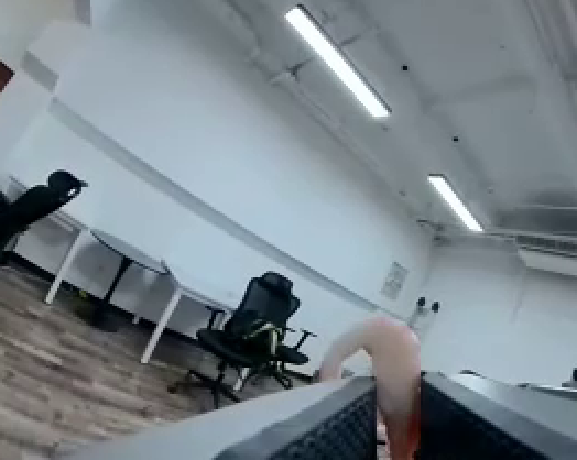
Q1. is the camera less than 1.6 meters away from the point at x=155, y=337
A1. No

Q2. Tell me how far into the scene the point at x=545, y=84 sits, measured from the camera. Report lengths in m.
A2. 1.921

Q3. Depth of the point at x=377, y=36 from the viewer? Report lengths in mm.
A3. 2764

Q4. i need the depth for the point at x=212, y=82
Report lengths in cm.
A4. 353.7

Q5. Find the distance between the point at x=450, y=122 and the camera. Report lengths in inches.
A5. 126.7

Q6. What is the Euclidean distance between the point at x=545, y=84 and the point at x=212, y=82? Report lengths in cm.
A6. 328.4

